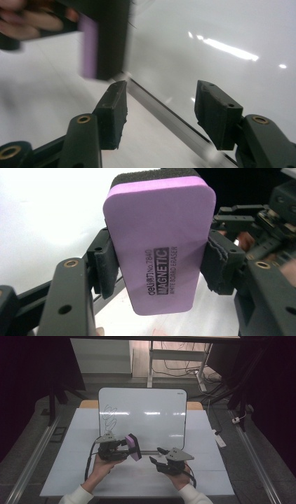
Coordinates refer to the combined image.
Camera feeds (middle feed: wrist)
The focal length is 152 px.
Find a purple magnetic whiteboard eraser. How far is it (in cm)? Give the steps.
Position in the image: (158, 243)
Opposite edges: (113, 247), (207, 236)
Apparent size = sqrt((207 - 113)^2 + (247 - 236)^2) = 95 px
Actual size ≈ 5.5 cm
Depth = focal length * actual size / apparent size = 152 * 5.5 / 95 = 8.8 cm
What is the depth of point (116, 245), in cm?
8.8
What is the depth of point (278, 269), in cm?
6.9
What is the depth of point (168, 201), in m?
0.07
